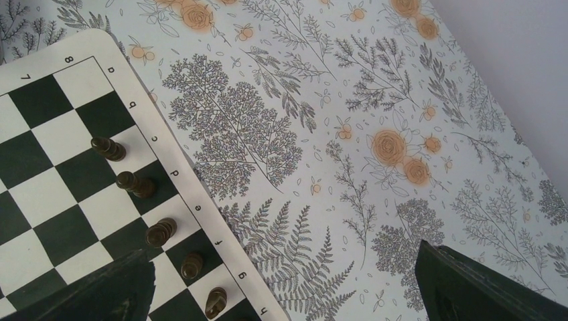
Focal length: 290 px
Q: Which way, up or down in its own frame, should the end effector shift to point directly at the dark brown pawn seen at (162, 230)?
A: down
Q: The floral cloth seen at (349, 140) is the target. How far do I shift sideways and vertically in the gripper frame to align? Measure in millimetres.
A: right by 60 millimetres, down by 36 millimetres
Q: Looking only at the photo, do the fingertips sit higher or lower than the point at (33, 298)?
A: higher
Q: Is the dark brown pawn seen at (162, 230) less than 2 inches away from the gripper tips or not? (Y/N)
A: N
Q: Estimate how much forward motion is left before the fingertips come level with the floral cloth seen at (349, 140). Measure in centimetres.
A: 21 centimetres
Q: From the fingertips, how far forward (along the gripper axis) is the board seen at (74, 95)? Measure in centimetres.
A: 18 centimetres
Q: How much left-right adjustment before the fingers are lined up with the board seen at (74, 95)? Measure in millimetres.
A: left by 194 millimetres
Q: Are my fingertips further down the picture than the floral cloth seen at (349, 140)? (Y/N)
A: Y
